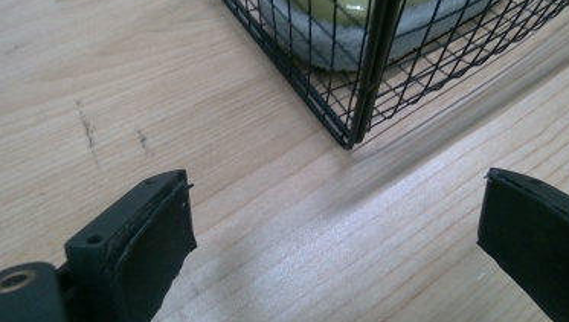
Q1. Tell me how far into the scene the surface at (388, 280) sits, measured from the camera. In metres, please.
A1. 0.12

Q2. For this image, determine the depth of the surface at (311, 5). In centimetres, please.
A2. 14

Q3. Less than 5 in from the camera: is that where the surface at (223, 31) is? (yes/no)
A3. No.

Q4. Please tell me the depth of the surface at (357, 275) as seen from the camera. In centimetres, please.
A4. 12

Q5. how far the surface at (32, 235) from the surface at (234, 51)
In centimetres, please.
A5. 12

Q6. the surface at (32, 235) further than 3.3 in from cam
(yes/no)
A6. Yes.

